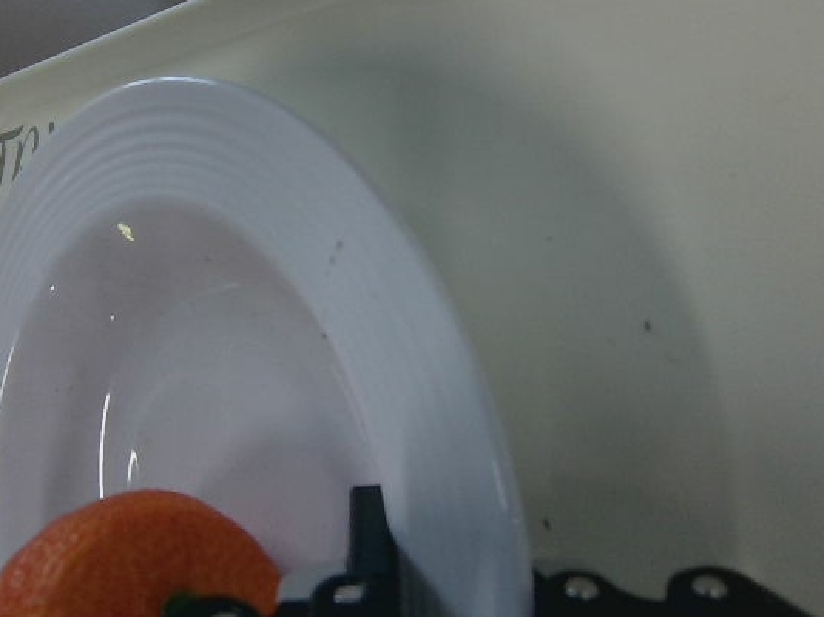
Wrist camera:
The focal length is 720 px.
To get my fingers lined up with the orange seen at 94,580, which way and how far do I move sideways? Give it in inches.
2.6 left
